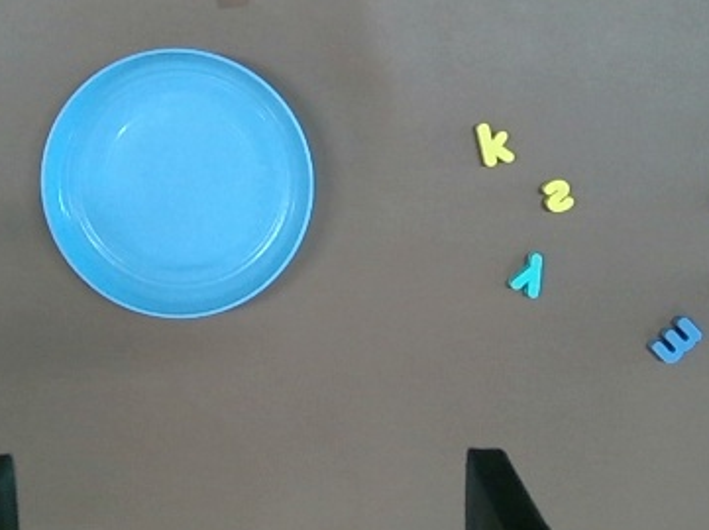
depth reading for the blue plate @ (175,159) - 56.8cm
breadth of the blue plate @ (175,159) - 19.7cm
